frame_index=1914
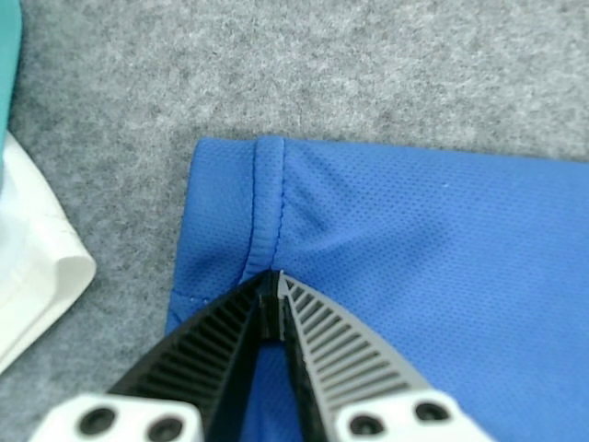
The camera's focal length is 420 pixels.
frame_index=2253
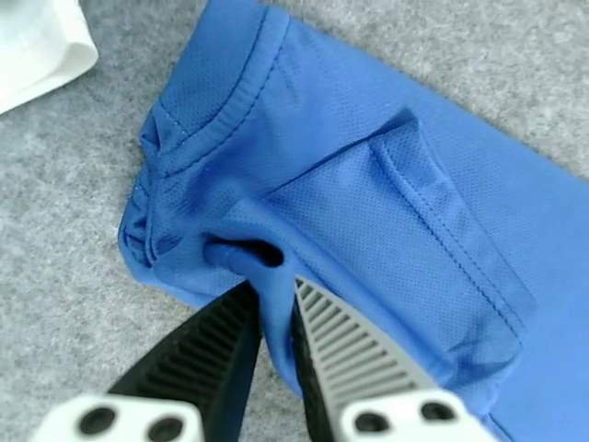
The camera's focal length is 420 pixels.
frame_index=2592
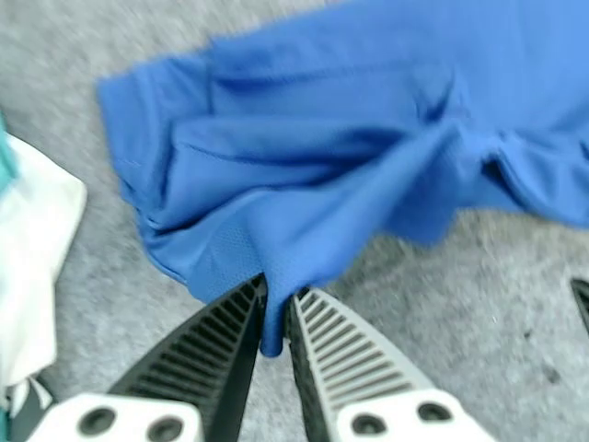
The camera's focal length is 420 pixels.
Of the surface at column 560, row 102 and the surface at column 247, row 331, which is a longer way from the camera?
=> The surface at column 560, row 102.
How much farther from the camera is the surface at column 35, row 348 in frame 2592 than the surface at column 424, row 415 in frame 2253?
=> 0.120m.
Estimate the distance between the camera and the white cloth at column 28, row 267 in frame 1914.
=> 0.110m.
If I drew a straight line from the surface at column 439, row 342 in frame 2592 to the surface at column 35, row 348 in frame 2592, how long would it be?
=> 0.188m.
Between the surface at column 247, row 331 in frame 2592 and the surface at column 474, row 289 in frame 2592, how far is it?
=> 0.131m.
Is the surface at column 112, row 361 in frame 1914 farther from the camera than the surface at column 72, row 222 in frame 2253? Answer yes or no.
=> No.
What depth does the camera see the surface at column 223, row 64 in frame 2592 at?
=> 0.173m.
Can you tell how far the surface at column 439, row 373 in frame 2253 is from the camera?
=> 0.160m.
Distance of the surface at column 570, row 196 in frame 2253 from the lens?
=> 0.163m.
